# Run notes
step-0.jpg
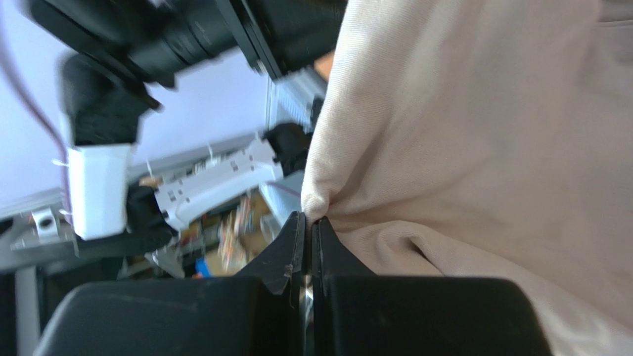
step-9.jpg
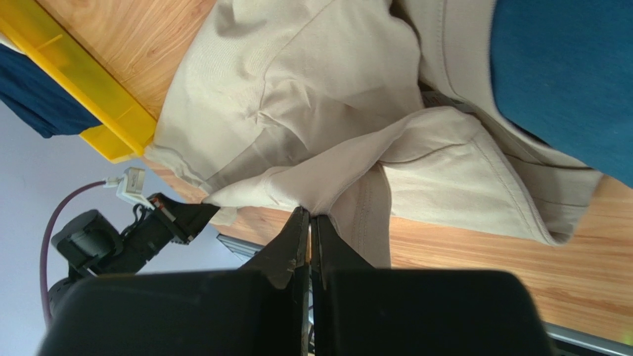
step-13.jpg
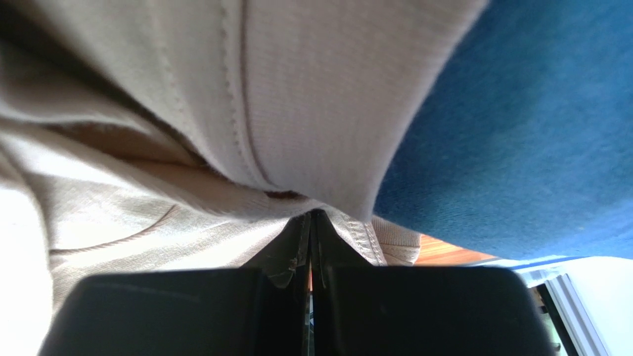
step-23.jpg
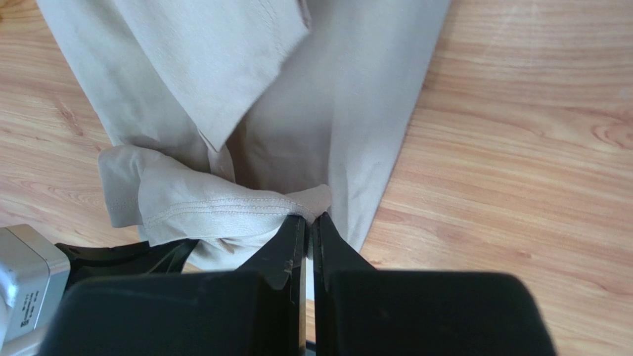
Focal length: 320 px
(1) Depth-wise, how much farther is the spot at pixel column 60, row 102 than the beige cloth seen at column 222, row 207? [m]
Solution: 0.103 m
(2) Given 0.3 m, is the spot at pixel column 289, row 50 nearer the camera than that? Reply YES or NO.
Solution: YES
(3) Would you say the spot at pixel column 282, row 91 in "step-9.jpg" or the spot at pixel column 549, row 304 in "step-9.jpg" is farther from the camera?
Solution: the spot at pixel column 549, row 304 in "step-9.jpg"
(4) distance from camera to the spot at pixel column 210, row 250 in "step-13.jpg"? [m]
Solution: 0.135 m
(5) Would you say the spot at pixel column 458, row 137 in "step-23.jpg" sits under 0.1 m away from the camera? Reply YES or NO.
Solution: NO
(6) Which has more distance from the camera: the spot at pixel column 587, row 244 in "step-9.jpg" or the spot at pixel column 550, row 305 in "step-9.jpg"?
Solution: the spot at pixel column 550, row 305 in "step-9.jpg"
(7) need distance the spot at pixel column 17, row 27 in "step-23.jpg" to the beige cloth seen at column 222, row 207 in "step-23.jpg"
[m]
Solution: 0.211 m
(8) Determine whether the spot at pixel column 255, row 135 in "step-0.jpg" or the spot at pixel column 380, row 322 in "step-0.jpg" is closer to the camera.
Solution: the spot at pixel column 380, row 322 in "step-0.jpg"
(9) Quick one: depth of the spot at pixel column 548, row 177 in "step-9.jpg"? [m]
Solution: 0.196 m
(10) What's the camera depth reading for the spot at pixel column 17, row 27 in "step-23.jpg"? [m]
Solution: 0.221 m
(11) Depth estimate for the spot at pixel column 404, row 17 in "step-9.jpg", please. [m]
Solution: 0.168 m
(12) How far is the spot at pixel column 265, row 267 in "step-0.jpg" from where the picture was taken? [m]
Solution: 0.081 m
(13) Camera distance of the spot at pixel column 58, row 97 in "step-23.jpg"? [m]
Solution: 0.257 m
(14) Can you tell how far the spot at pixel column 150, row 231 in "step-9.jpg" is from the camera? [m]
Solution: 0.510 m
